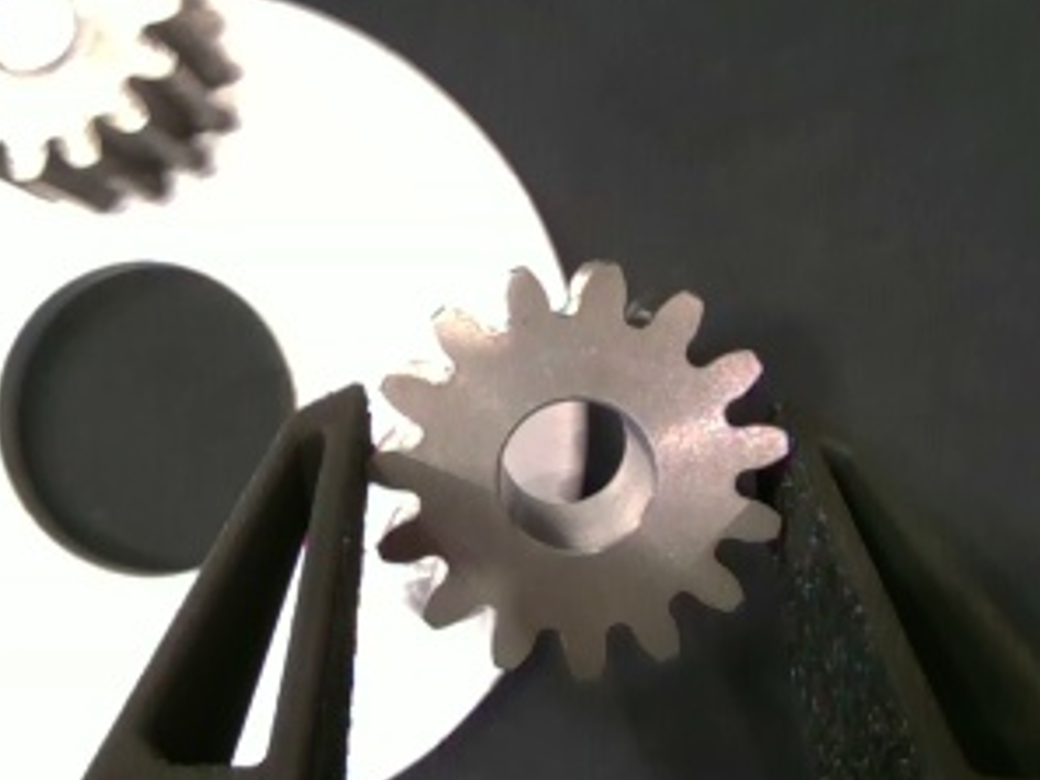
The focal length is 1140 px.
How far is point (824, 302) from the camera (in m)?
0.18
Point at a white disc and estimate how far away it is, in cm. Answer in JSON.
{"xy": [355, 218], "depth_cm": 17.5}
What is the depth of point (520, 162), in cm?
18.2
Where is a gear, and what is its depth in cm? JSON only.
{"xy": [576, 568], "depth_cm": 11.3}
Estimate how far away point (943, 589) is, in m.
0.10
